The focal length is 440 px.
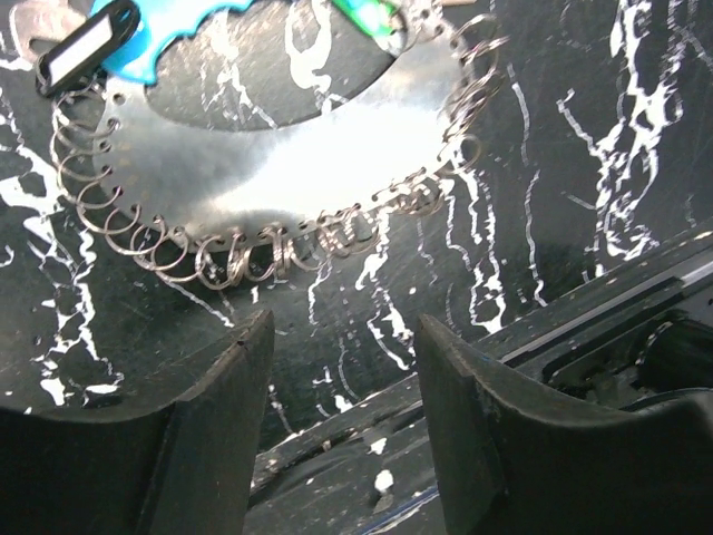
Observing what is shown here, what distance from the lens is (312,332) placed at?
23.2cm

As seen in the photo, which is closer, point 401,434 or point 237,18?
point 237,18

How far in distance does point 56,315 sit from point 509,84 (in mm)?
244

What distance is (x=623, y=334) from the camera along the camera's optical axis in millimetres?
310

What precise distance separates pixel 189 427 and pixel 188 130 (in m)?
0.14

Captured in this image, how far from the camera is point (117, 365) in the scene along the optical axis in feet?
0.67

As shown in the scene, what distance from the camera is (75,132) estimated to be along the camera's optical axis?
0.17 metres

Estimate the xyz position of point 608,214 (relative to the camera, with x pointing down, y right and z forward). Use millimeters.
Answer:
(-36, 166, 276)

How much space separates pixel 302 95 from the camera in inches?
7.64

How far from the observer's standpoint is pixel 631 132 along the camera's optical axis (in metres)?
0.26

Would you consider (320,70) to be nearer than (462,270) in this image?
Yes

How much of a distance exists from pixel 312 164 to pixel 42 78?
0.348 feet

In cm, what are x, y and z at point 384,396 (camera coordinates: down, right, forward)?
(7.5, 2.2, 26.3)

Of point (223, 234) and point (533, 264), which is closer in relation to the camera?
point (223, 234)

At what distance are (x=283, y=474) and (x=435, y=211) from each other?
179mm

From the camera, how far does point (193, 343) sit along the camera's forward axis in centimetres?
21.3

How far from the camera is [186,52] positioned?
0.17m

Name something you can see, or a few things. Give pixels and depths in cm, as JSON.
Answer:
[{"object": "silver plate", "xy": [277, 167], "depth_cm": 19.6}, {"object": "blue grip", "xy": [157, 50], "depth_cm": 16.6}]
